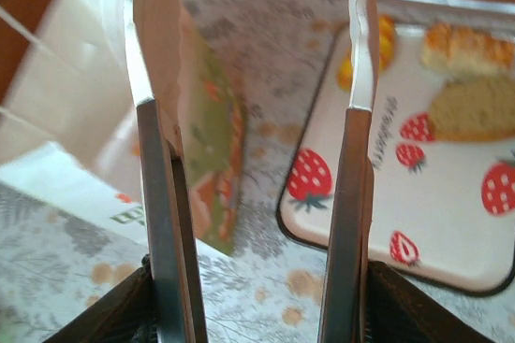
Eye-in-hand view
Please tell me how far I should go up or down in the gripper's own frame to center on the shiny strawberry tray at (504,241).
18.5 cm down
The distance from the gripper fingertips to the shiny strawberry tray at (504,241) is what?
about 40.6 cm
